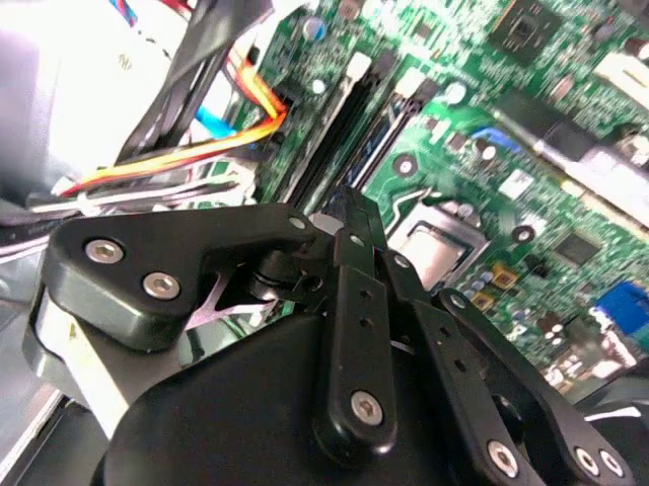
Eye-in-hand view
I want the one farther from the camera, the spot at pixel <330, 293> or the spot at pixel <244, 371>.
spot at pixel <330, 293>

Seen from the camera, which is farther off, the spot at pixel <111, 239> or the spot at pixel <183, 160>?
spot at pixel <183, 160>

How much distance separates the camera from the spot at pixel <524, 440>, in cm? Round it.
9

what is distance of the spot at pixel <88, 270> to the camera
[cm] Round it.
7

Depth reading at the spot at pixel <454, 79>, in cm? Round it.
17

